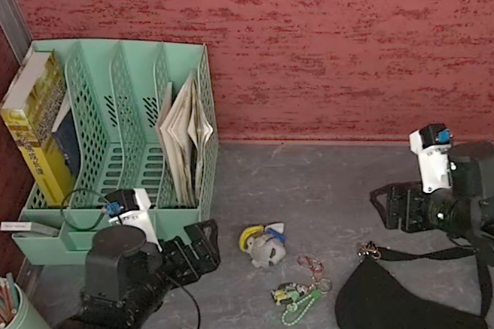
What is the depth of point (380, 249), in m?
1.038
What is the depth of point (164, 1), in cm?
99.6
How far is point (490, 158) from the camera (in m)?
0.624
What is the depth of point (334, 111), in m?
1.203
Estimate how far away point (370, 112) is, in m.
1.205
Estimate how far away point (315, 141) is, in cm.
126.8
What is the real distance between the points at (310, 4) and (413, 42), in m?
0.219
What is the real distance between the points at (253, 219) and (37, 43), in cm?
52.9
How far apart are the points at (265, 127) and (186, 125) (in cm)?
31.9
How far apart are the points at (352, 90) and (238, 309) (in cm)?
51.2
